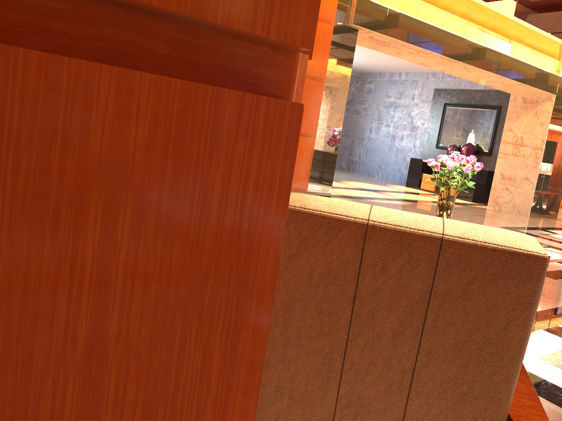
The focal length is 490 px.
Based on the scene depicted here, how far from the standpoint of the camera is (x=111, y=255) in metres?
0.38

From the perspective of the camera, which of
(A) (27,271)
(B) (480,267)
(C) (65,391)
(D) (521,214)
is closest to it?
(A) (27,271)

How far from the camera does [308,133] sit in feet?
22.9

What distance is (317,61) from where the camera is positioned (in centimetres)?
682

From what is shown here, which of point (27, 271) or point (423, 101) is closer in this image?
point (27, 271)

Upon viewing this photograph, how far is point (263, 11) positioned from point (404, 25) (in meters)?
7.82

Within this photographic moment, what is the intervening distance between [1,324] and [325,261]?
2.39 ft

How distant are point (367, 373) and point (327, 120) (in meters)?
6.32

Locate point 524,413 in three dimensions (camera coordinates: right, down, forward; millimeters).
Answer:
(523, 477, 1042)

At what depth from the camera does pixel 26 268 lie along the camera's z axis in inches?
13.7

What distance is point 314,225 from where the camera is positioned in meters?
1.00

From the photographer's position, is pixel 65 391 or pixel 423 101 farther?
pixel 423 101

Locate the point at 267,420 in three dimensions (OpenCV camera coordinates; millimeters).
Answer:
(-33, 536, 1136)

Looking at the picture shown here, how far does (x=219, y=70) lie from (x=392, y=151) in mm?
15726

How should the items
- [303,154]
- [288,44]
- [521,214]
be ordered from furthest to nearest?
1. [521,214]
2. [303,154]
3. [288,44]

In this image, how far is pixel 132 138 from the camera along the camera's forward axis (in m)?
0.37

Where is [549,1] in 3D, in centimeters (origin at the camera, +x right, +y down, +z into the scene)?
(369, -260, 669)

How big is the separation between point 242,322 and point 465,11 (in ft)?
30.3

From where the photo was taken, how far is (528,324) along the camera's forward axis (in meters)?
0.94

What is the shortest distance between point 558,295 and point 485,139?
939cm

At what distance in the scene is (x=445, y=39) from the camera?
8.20m

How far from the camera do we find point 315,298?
104cm

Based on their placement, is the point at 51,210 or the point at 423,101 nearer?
the point at 51,210
